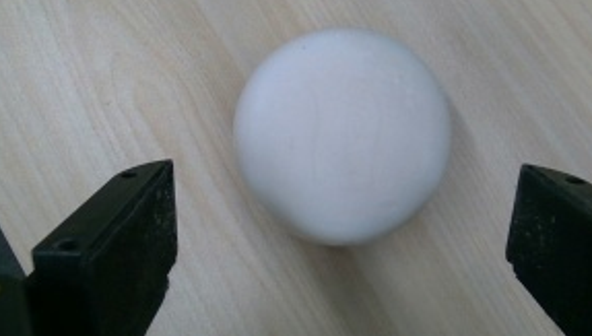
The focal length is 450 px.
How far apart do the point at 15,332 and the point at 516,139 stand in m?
0.159

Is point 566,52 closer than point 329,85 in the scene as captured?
No

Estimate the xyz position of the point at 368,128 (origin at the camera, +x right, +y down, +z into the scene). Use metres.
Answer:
(0.021, -0.011, 0.128)

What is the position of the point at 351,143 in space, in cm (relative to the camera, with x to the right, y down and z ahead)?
(1.6, -0.7, 12.7)

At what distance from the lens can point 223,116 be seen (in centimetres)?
16.4

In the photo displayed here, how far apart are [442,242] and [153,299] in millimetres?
111

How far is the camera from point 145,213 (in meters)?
0.081

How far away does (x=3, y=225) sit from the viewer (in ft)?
0.542

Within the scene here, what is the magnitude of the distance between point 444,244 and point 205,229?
8.6 cm

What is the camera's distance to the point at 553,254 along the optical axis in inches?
3.25

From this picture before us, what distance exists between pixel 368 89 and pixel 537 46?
7.9cm

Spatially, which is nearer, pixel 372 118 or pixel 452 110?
pixel 372 118

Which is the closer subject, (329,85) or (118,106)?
(329,85)

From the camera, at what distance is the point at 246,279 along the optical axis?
163 mm

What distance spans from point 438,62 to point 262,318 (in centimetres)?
11.2

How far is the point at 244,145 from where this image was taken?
0.131m

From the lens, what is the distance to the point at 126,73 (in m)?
0.165

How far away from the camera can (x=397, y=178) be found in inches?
4.99

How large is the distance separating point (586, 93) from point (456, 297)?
0.289 ft

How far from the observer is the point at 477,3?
0.163 metres

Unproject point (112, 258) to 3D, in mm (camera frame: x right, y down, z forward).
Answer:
(-28, 14, 70)
